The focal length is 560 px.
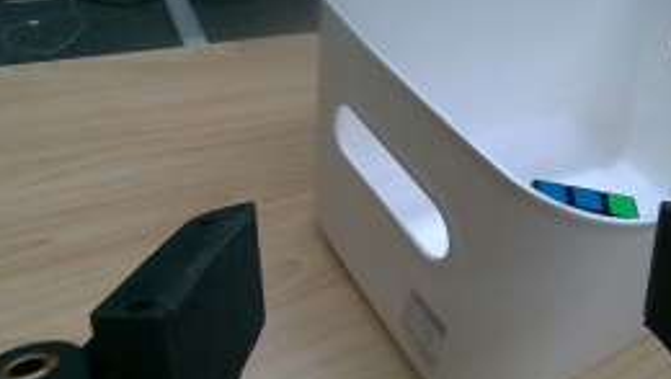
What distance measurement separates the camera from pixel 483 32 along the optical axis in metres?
0.327

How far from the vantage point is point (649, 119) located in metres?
0.378

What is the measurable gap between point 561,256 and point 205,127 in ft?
0.950

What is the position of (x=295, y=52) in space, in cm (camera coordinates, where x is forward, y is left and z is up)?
(47.8, 3.2, 11.4)

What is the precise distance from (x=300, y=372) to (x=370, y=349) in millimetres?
37

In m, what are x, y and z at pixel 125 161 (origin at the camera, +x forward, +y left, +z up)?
(0.366, 0.129, 0.017)

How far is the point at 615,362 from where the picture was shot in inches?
11.18

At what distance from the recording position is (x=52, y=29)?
166.1 cm

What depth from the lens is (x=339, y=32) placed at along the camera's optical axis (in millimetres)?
223

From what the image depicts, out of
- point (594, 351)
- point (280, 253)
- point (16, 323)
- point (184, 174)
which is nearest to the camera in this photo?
point (594, 351)

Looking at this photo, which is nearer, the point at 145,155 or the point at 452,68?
the point at 452,68

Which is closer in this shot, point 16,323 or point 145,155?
point 16,323

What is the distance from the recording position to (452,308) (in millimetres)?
210

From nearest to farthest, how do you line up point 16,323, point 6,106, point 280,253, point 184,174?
1. point 16,323
2. point 280,253
3. point 184,174
4. point 6,106

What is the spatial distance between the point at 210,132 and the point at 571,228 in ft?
0.946

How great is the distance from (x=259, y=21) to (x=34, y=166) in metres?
1.545

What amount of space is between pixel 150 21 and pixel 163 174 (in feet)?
5.004

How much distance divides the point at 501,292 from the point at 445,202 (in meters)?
0.036

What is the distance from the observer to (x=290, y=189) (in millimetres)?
359

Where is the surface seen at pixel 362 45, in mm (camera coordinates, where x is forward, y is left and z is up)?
(207, -10, 53)

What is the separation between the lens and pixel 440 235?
332mm

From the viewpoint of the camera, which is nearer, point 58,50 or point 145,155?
point 145,155

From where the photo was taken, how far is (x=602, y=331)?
0.218 metres
